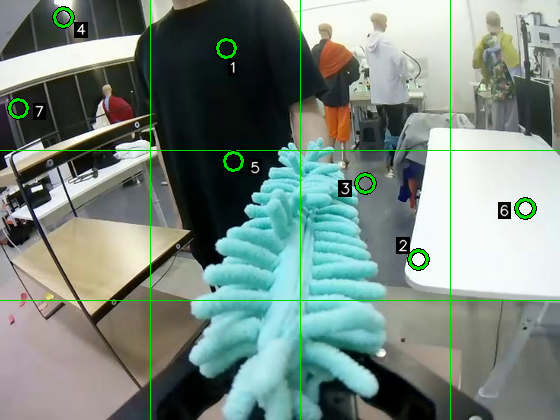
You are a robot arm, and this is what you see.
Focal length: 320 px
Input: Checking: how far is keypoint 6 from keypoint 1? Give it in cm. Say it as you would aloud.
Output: Seventy-eight centimetres.
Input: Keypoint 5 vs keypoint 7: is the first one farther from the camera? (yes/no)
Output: No.
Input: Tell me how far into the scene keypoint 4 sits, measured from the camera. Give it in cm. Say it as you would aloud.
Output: Three hundred eighty-nine centimetres.
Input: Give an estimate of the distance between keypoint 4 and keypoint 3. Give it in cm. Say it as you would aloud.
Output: Five hundred ninety-four centimetres.
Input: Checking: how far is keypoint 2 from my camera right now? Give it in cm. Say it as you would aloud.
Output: Fifty-five centimetres.
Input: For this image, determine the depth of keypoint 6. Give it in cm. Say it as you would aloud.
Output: Sixty-one centimetres.
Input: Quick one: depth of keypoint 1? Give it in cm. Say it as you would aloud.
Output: Fifty-six centimetres.
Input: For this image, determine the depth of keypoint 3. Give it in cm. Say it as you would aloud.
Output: Two hundred eighty-seven centimetres.
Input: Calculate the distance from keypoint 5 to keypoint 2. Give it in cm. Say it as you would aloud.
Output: Forty-three centimetres.
